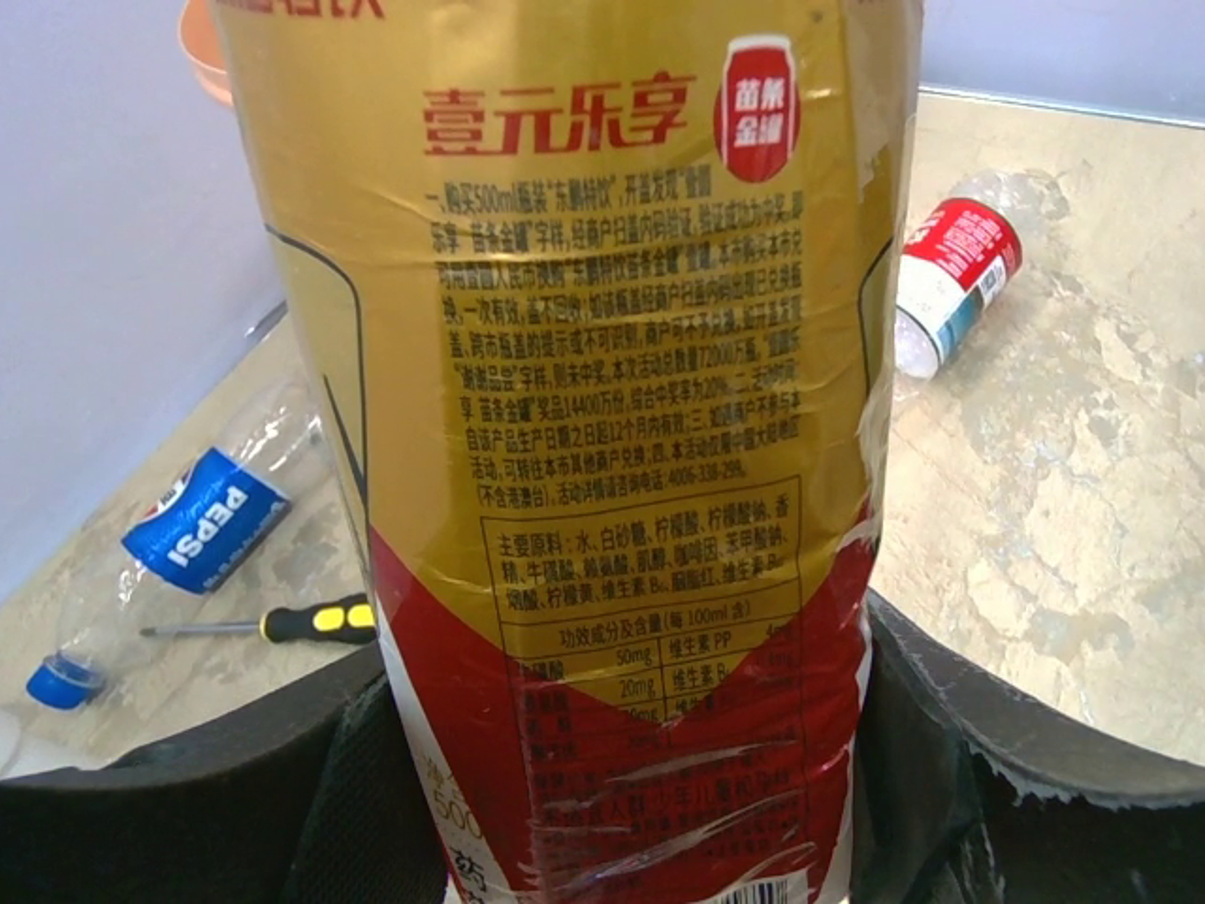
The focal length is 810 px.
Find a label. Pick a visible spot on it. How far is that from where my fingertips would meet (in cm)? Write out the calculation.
Where the fingertips would meet: pixel (668, 590), depth ~ 14.8 cm
Label: pixel (219, 509), depth ~ 48.2 cm
Ahead = object depth - fingertip depth = 48.2 - 14.8 = 33.4 cm
Right of the fingertips ~ -28.6 cm
Down from the fingertips ~ 0.8 cm
Straight-line distance = sqrt(ahead**2 + right**2 + down**2) = sqrt(33.4**2 + (-28.6)**2 + 0.8**2) = 44.0 cm
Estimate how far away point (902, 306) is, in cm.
45.4
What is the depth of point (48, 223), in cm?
52.5
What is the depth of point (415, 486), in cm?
7.0
